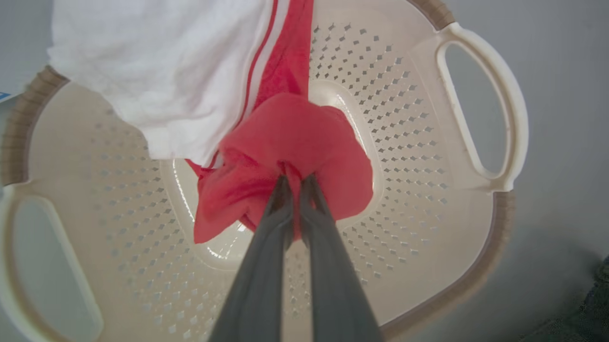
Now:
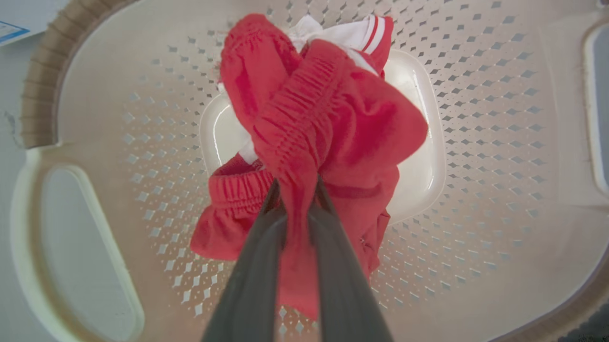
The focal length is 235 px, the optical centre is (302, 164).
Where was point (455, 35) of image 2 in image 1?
[360, 64]
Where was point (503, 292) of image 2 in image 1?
[420, 272]
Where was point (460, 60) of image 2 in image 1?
[370, 82]
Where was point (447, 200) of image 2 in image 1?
[387, 202]
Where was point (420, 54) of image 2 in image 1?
[343, 81]
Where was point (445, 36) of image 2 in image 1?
[354, 65]
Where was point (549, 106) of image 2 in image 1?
[432, 110]
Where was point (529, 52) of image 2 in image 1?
[409, 71]
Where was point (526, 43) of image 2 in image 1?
[405, 64]
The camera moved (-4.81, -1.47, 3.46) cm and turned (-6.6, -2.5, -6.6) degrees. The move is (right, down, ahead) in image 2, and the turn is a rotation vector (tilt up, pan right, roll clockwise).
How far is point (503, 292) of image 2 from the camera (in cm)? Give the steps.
In image 1: (420, 272)
Lens distortion: too large to triangulate
Estimated depth ≈ 16.2 cm
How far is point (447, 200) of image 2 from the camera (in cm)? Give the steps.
In image 1: (387, 202)
Lens distortion: small
Corrected for the turn = (387, 202) rotated by (6.6, 2.5, 6.6) degrees = (394, 185)
Disparity in x = 394 - 447 = -53 px
Pixels from centre = 394 - 302 = 92 px
Depth = (focal length × move right - pixels from centre × move ahead) / disparity = (235 × (-4.81) - 92 × 3.46) / (-53) = (-1130.35 - 318.32) / (-53) = -1448.67 / (-53) = 27.3 cm
